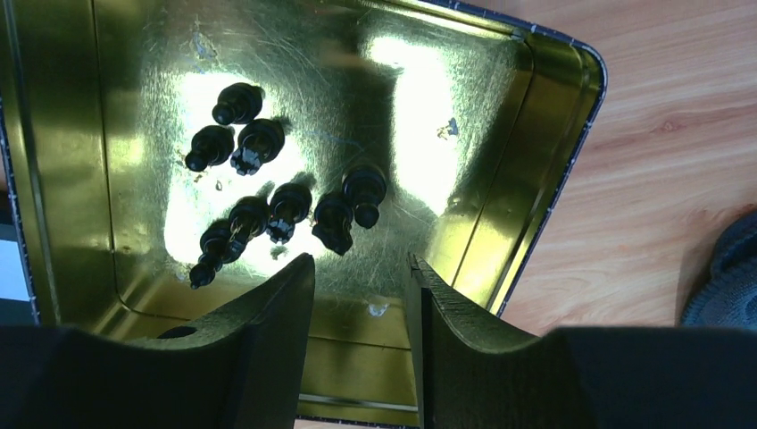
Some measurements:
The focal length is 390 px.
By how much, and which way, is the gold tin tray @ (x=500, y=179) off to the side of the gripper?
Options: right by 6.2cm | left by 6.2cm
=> right by 6.2cm
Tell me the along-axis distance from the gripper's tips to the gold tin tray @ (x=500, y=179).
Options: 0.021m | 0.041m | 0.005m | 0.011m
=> 0.041m
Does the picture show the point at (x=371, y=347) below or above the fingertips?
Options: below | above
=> below
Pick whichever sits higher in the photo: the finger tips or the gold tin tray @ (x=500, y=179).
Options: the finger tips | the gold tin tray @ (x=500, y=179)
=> the gold tin tray @ (x=500, y=179)
